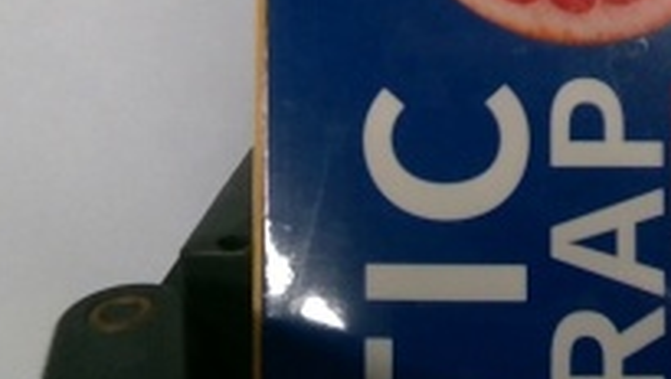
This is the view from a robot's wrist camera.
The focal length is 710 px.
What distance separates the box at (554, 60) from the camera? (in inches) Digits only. 2
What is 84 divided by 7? It is 12
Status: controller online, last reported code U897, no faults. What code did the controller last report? The controller last reported code U897.
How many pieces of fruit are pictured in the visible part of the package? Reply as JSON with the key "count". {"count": 1}
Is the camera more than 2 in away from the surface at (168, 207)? Yes
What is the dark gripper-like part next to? It is next to a blue box with pale lettering.
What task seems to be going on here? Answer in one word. Grasping
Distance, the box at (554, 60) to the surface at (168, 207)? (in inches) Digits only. 4
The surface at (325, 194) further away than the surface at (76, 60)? No
